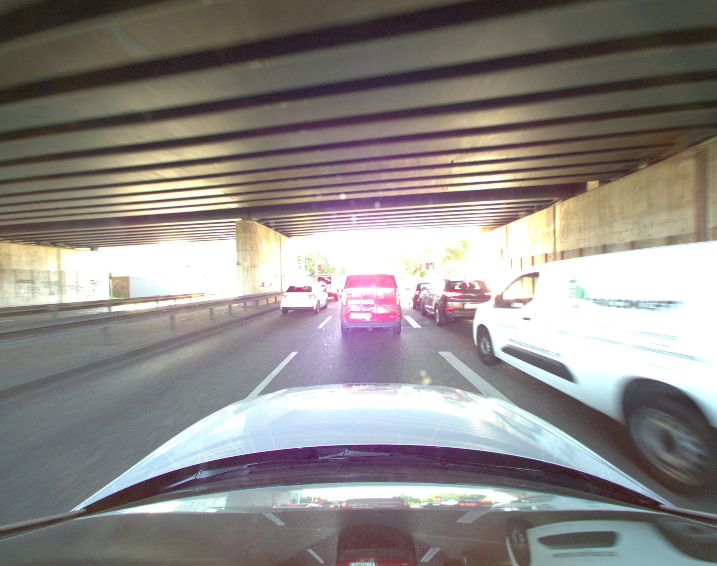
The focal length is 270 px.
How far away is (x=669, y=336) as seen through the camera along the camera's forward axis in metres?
1.97

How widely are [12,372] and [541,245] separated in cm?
1721

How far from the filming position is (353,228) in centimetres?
1957

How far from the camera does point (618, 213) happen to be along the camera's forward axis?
9.15 m

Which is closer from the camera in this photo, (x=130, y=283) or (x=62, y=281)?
(x=62, y=281)

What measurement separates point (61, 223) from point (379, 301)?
23.4 meters

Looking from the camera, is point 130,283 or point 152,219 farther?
point 130,283

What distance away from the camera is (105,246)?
25714mm

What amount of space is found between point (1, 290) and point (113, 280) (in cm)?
1129

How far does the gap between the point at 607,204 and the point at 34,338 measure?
15339mm

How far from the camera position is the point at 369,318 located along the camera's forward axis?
7383 millimetres

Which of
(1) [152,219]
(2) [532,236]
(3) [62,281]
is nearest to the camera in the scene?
(2) [532,236]

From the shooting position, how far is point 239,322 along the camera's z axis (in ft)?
33.0

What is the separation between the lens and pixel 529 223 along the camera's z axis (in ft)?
46.8

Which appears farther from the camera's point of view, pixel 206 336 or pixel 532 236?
pixel 532 236

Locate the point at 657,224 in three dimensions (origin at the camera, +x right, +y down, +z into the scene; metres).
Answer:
(8.62, -1.66, 7.87)

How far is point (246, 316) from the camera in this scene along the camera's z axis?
10.8m

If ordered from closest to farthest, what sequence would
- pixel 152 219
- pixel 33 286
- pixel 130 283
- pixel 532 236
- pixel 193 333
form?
pixel 193 333 < pixel 532 236 < pixel 152 219 < pixel 33 286 < pixel 130 283

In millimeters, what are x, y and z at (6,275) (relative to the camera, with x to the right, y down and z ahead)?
(-25494, -443, 19173)

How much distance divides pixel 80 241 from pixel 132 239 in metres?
5.23

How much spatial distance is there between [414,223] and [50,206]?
62.1ft

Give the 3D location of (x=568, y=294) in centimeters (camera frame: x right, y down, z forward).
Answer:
(228, 15, 299)

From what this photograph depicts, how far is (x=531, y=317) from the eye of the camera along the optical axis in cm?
351
